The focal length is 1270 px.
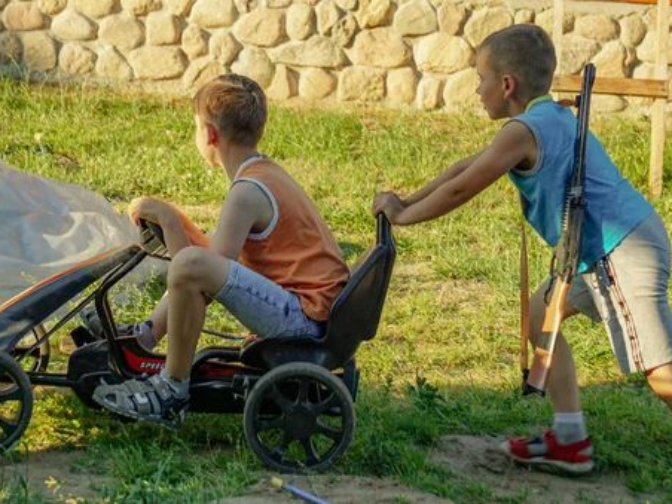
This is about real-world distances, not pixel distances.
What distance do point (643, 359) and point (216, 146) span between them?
156cm

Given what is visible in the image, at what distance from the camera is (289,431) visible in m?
4.07

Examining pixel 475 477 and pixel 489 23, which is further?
pixel 489 23

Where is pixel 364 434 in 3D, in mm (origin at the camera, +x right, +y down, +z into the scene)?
(100, 631, 4376)

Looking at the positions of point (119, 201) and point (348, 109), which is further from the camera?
point (348, 109)

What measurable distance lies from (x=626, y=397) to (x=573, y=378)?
85 cm

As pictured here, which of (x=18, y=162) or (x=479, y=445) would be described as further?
(x=18, y=162)

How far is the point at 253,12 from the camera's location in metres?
9.76

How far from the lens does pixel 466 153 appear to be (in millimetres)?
9065

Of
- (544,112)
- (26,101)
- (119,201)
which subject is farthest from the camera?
(26,101)

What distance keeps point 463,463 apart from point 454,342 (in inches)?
60.5

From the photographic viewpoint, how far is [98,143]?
888cm

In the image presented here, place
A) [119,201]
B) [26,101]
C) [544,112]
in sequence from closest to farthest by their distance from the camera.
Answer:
[544,112], [119,201], [26,101]

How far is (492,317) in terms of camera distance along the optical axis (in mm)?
6231

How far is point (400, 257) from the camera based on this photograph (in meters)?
7.16

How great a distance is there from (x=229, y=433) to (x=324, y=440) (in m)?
0.33

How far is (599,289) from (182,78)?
6.32 metres

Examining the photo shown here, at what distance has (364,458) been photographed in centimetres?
420

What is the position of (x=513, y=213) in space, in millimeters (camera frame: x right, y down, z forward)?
(1108, -241, 7918)

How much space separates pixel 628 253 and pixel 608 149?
5.25m

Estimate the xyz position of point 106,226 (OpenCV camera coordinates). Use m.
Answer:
(-1.16, -0.13, 6.39)

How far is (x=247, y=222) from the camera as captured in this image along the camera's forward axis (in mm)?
4060

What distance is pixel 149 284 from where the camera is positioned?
6213mm
